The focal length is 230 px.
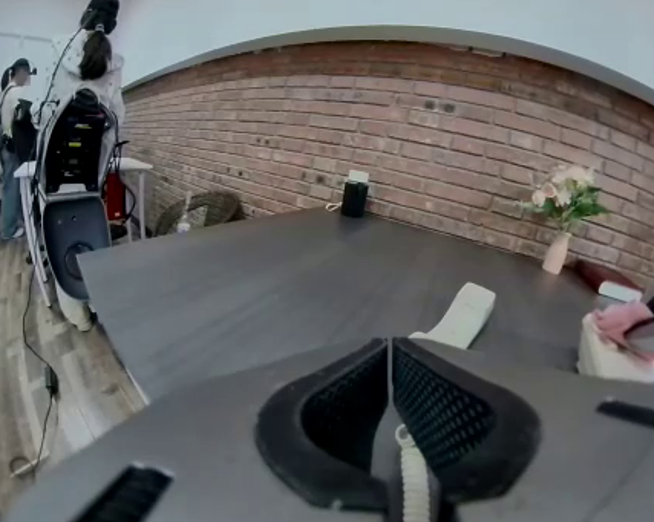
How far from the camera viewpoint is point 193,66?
1247mm

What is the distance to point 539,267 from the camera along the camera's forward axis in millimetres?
528

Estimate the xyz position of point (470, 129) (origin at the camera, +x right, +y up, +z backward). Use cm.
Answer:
(46.8, 43.9, -58.7)

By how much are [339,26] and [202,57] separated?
0.990m

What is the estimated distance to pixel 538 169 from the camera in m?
0.507

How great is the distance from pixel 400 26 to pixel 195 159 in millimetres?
1425

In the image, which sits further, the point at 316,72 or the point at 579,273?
the point at 316,72

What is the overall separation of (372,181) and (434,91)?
16.12 inches

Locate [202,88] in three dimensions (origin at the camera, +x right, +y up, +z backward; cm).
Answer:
(-87.7, 106.4, -122.7)

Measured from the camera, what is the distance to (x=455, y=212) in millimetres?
703

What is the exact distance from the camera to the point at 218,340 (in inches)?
9.06

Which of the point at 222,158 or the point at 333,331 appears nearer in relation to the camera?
the point at 333,331

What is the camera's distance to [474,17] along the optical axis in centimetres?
35.6

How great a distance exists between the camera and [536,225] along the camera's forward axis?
565 mm

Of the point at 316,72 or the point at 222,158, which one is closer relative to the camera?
the point at 316,72

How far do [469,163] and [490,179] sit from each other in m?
0.095

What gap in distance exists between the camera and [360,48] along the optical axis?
2.241 feet

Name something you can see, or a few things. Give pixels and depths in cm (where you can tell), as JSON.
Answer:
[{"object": "cloth", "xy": [622, 320]}, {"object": "handset", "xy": [467, 309], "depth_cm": 25.9}, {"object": "ribbed white cord", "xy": [415, 502]}]
